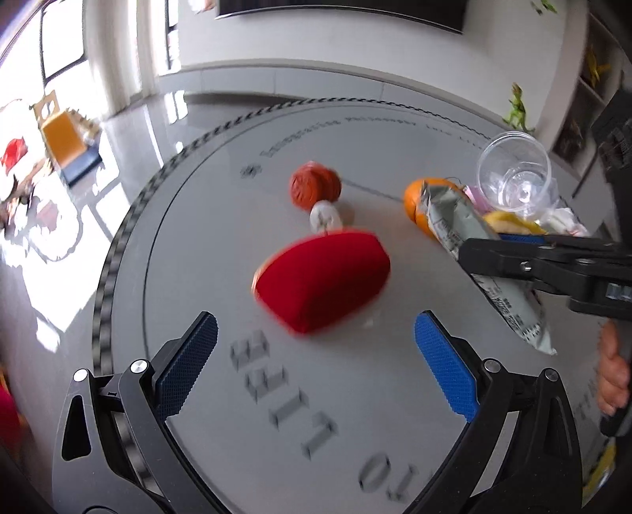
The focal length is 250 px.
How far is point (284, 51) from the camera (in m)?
1.21
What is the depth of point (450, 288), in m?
0.17
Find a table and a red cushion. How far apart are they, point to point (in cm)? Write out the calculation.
Table: pixel (221, 222), depth: about 19.6 cm
Red cushion: pixel (322, 281), depth: about 13.3 cm
Difference across the image: about 9.4 cm
Depth difference = 19.6 - 13.3 = 6.3 cm
Straight-line distance = sqrt(difference across the image^2 + depth difference^2) = sqrt(9.4^2 + 6.3^2) = 11.3 cm
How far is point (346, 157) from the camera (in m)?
0.28
